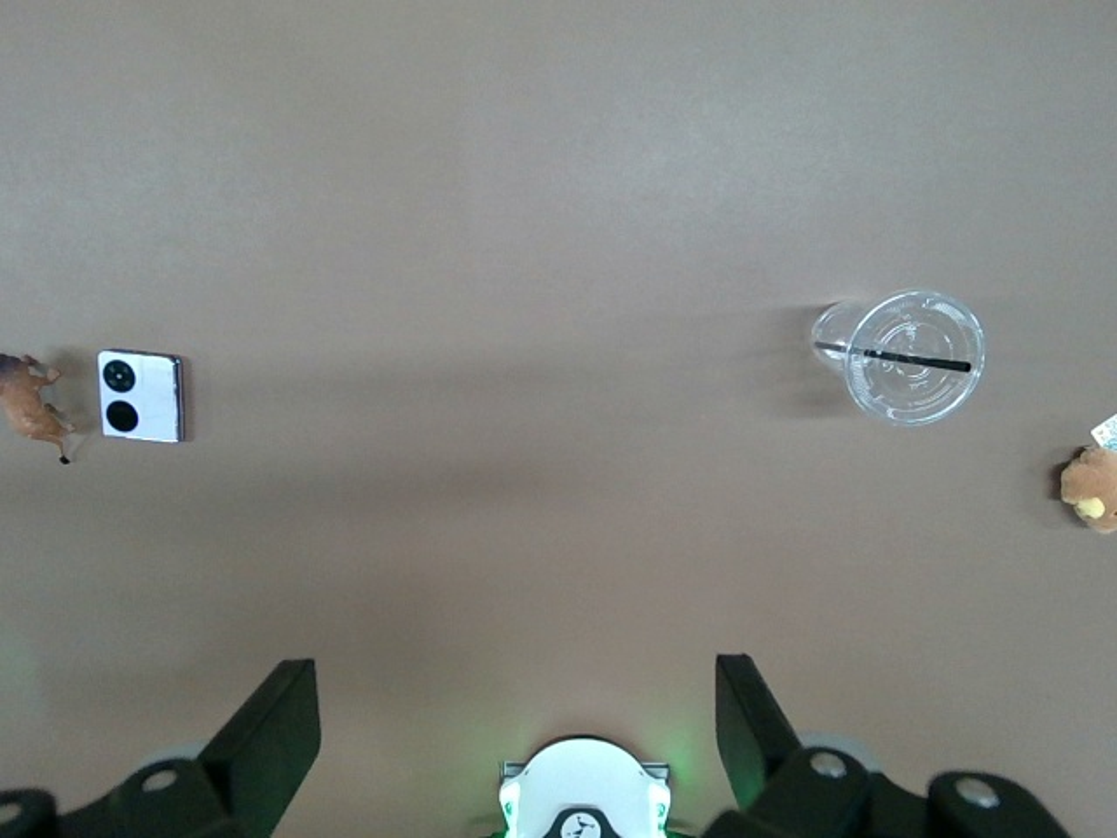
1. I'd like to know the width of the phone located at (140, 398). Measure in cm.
8.3 centimetres.
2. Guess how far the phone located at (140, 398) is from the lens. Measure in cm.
64.5 centimetres.
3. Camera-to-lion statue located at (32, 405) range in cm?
64.1 centimetres.
